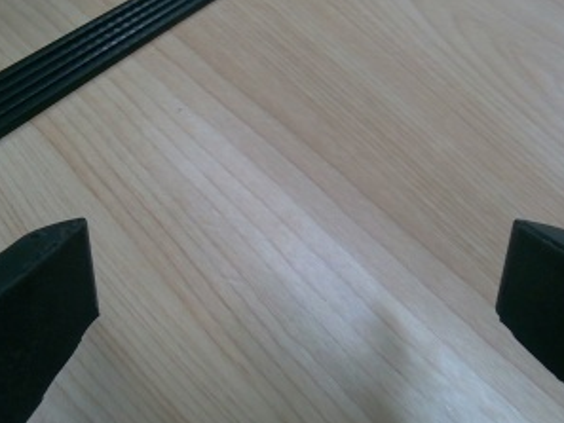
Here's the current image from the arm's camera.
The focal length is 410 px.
the depth at the spot at 126,65? Give it in cm. Roughly is fine.
Answer:
18cm
How far from the spot at 473,243 is the spot at 335,213? Give it in cm. Roughly is fine.
Answer:
5cm
Say how far the spot at 147,179 is from the strip at pixel 18,95. Give it in cm. Roughly is fine.
Answer:
7cm
